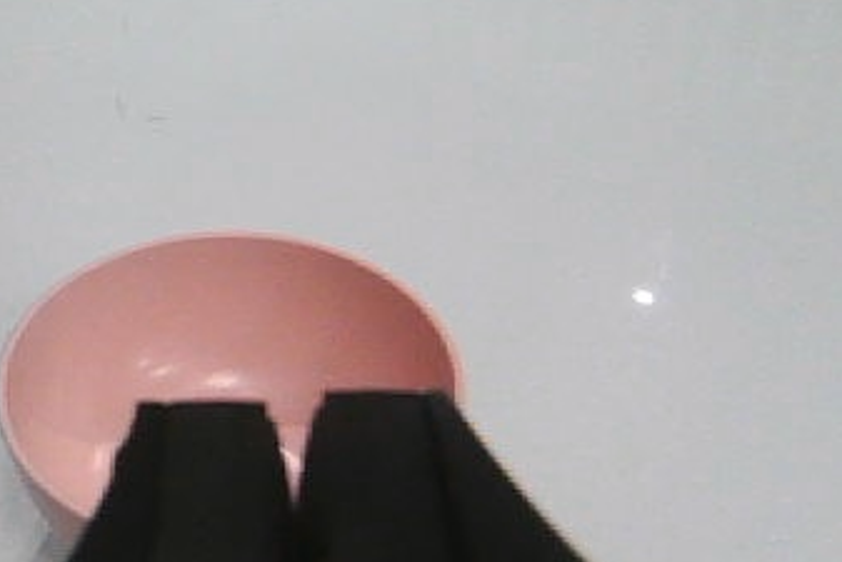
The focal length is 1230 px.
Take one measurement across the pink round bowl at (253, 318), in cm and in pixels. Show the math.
True span ≈ 13.4 cm
Opposite edges: (2, 416), (429, 311)
Apparent span = sqrt((429 - 2)^2 + (416 - 311)^2) = 440 px
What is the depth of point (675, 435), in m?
0.42
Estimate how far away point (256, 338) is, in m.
0.42
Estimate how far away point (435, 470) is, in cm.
9.7
